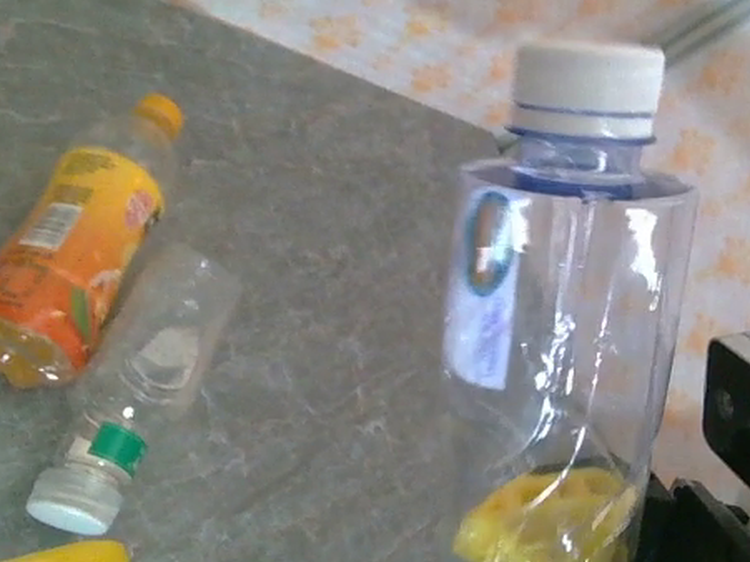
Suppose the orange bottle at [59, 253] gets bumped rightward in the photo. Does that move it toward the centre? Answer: yes
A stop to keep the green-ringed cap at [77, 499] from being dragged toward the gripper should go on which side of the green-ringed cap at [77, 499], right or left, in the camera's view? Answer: right
